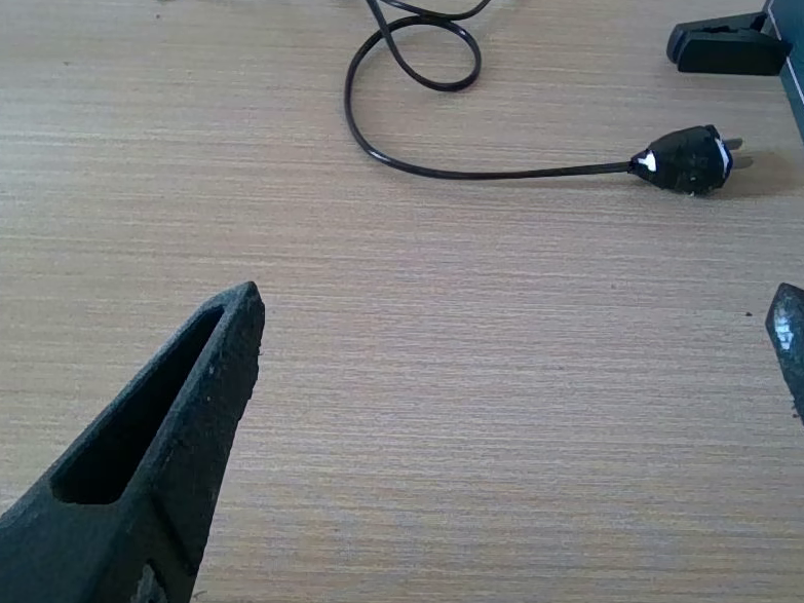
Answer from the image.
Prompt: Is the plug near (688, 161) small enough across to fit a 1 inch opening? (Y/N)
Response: N

